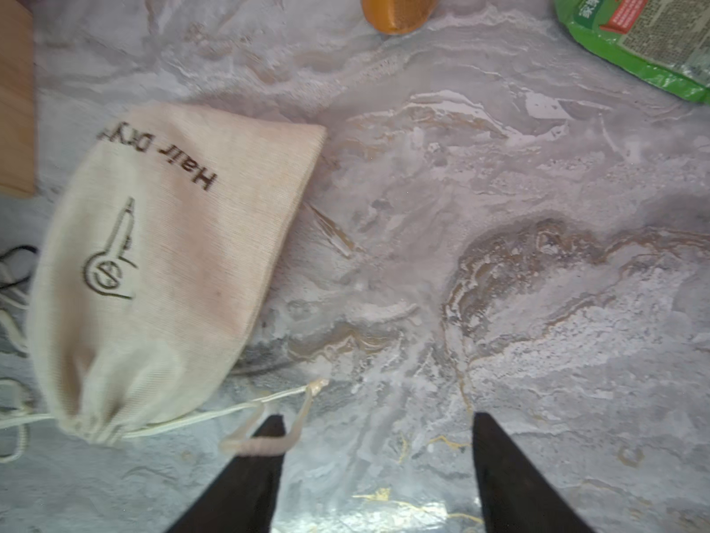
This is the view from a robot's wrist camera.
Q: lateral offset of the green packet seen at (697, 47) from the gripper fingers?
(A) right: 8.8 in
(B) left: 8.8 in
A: A
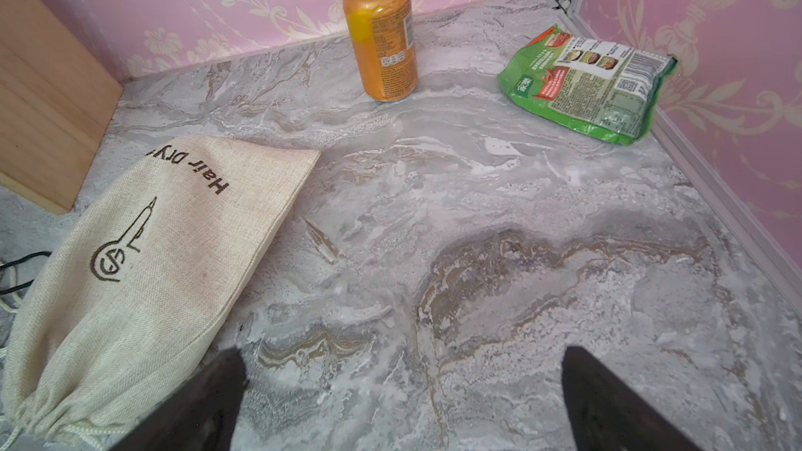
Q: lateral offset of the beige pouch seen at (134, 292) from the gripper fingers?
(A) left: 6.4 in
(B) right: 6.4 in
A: A
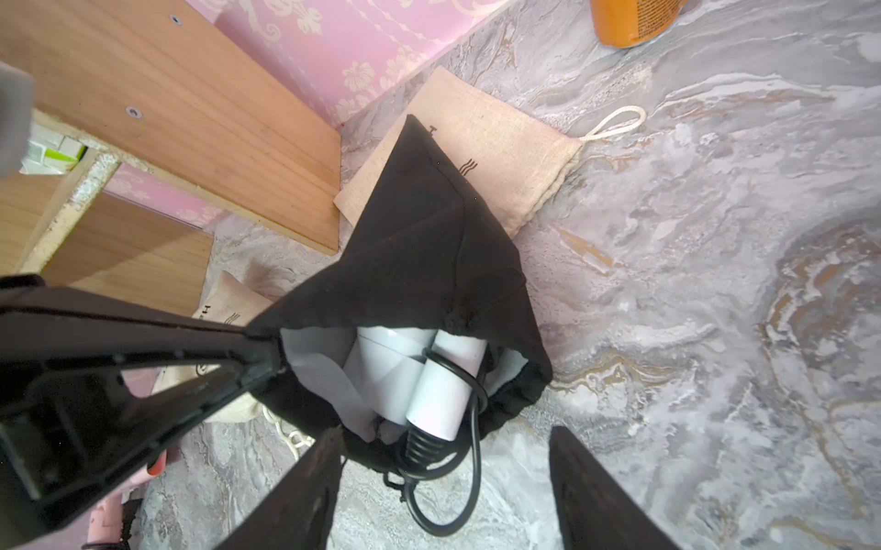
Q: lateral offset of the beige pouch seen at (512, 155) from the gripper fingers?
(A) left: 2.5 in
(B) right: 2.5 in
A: B
